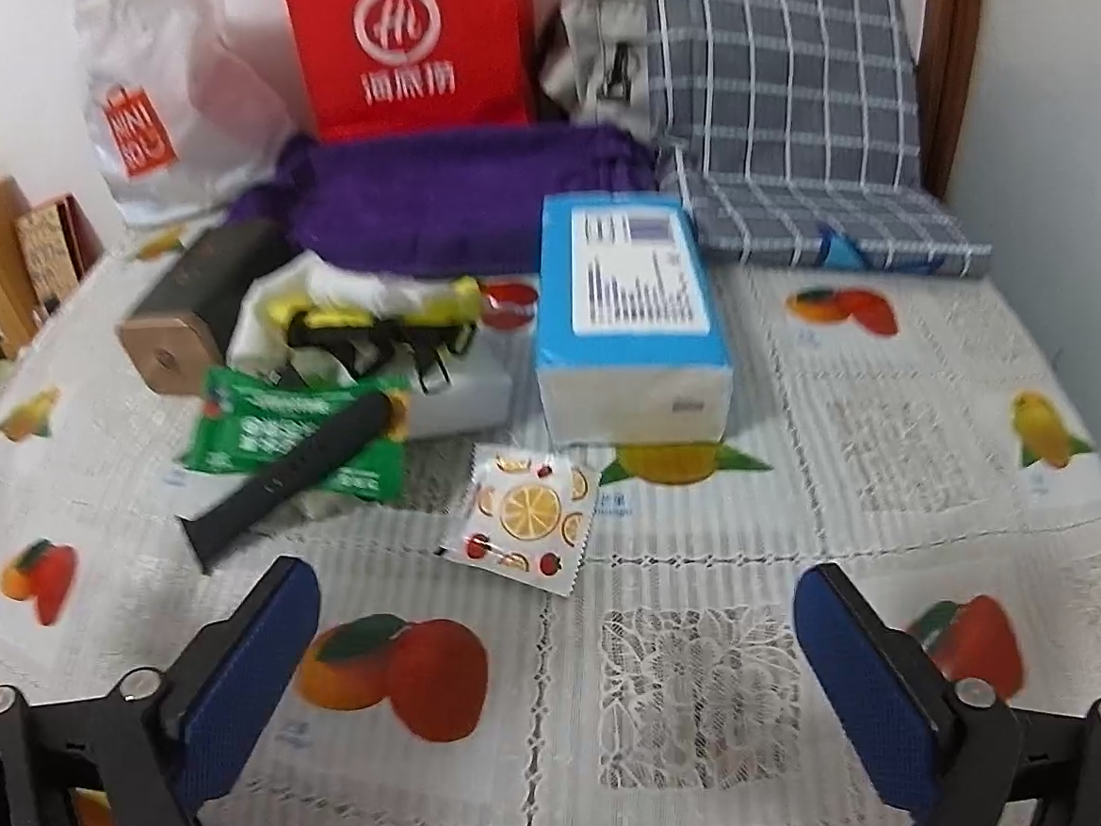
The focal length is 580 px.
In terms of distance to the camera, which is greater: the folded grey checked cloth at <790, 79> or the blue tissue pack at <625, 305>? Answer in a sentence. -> Between the folded grey checked cloth at <790, 79> and the blue tissue pack at <625, 305>, the more distant from the lens is the folded grey checked cloth.
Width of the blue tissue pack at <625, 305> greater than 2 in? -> Yes
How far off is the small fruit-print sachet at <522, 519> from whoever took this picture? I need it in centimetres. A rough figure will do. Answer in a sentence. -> The small fruit-print sachet at <522, 519> has a depth from the camera of 26 cm.
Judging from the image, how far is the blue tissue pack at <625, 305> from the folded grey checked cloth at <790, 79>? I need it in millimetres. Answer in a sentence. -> The vector from the blue tissue pack at <625, 305> to the folded grey checked cloth at <790, 79> has a length of 332 mm.
